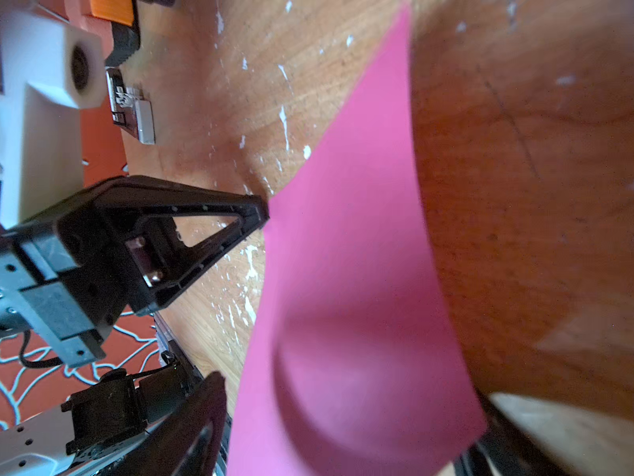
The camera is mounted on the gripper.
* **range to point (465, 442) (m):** 0.079
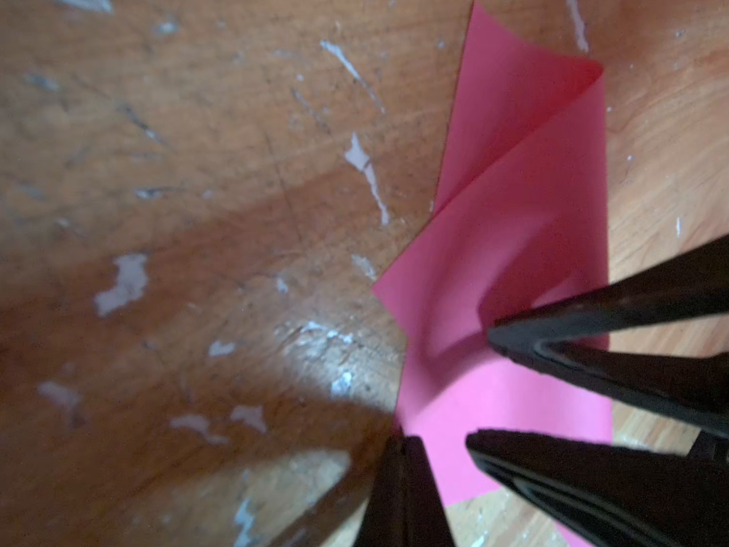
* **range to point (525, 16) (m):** 0.100
